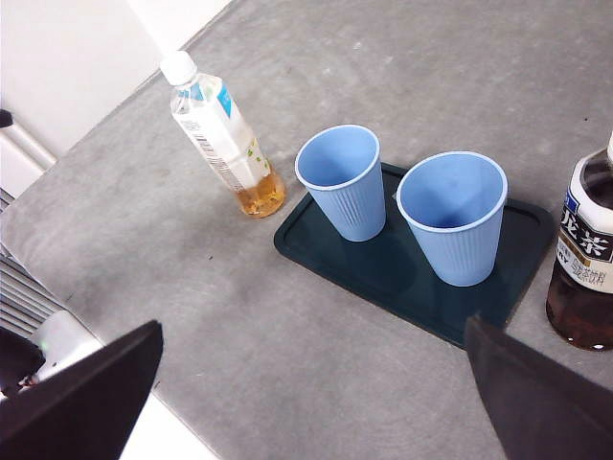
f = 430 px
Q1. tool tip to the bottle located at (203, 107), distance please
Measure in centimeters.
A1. 35.6

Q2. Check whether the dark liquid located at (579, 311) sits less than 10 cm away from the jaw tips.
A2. No

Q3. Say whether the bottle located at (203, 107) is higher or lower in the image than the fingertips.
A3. Higher

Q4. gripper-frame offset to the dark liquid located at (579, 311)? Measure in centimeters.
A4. right: 18.8, then down: 9.5, then forward: 16.1

